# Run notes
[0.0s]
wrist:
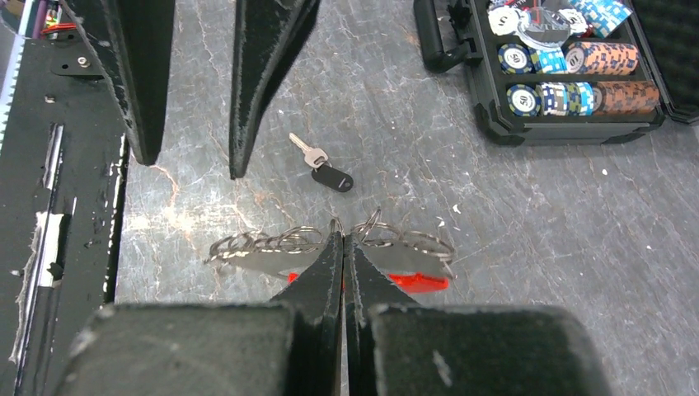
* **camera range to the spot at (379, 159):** 0.405 m
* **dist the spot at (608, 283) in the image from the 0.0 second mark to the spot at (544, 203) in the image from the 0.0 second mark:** 0.109 m
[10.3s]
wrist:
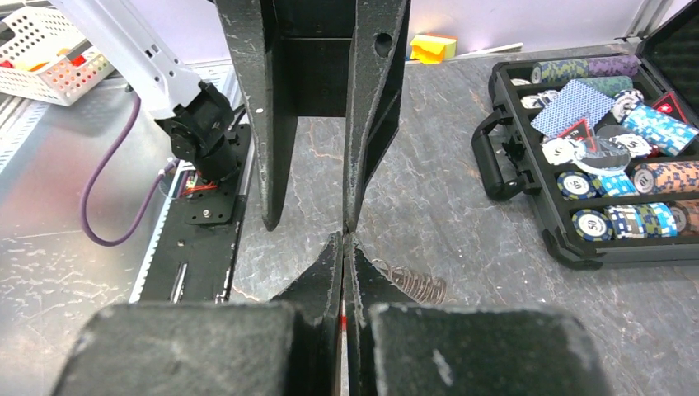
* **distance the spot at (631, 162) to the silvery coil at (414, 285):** 0.295 m
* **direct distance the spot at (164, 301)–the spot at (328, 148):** 0.315 m
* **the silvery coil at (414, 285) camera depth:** 0.425 m
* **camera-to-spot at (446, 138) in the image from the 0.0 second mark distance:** 0.423 m
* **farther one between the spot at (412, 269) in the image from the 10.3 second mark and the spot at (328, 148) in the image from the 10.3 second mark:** The spot at (328, 148) in the image from the 10.3 second mark
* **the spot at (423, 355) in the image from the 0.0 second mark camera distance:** 0.031 m
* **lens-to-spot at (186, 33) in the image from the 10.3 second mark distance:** 0.702 m
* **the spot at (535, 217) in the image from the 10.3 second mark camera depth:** 0.459 m
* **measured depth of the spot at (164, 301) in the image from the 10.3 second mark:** 0.448 m
